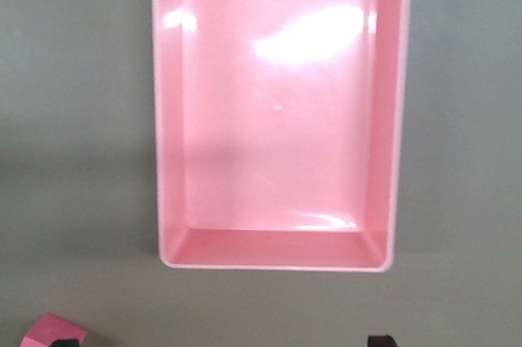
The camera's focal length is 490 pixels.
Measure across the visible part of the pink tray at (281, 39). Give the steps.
Actual size ~ 24.6 cm
Edge pixels: (156, 106), (400, 109)
Size in pixels = sqrt((400 - 156)**2 + (109 - 106)**2) = 244 px
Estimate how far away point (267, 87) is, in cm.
57.0
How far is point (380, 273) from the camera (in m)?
0.610
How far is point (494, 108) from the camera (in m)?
0.564
